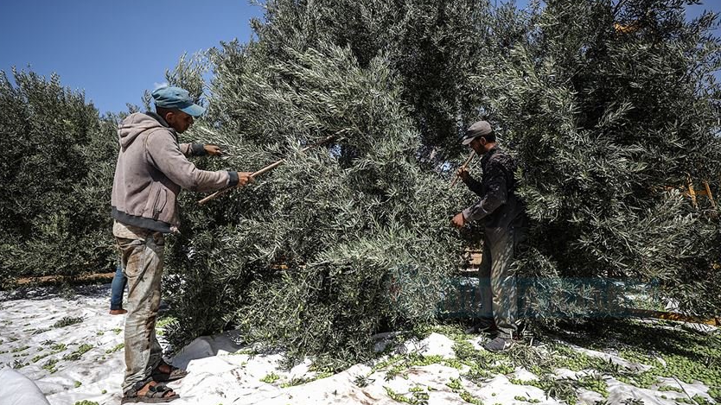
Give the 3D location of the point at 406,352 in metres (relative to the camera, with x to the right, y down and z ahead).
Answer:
(0.58, 1.88, 5.07)

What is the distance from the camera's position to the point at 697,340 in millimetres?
5657

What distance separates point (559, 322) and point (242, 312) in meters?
4.66

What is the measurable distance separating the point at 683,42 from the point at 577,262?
9.70 feet

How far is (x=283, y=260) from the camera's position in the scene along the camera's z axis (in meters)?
5.71

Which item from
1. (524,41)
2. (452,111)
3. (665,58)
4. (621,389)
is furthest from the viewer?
(452,111)

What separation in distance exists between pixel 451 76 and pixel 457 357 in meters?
4.76

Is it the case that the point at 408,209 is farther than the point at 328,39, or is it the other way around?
the point at 328,39

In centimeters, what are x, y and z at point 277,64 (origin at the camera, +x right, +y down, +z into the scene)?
(-140, -234, 685)

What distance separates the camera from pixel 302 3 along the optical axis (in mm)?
7826

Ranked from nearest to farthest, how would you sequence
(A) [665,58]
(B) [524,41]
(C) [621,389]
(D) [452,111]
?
(C) [621,389]
(A) [665,58]
(B) [524,41]
(D) [452,111]

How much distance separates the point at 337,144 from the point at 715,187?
16.5 ft

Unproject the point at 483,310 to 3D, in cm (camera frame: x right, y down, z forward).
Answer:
(176, 154, 579)

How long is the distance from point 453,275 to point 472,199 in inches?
47.0

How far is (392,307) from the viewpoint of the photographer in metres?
5.09

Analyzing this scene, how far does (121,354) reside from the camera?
18.5ft

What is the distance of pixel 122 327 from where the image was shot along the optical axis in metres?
7.19

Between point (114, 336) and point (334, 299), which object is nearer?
point (334, 299)

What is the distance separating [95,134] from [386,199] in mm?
9728

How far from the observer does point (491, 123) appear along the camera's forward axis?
22.1 feet

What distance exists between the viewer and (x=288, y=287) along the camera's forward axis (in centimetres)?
519

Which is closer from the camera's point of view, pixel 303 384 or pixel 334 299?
pixel 303 384

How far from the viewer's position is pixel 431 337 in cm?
536
